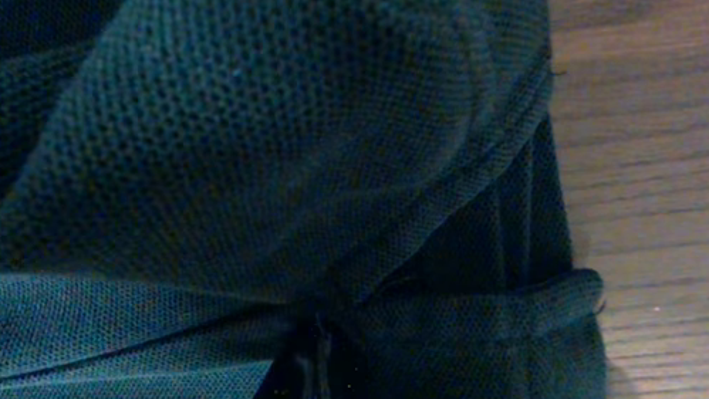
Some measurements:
Seen from the camera, pixel [122, 189] lies at a depth of 0.058 m.
A straight line from pixel [438, 308] to pixel [452, 205] would be 0.021 m long.
Pixel [500, 354] and pixel [377, 232] sit about 0.034 m from each other.
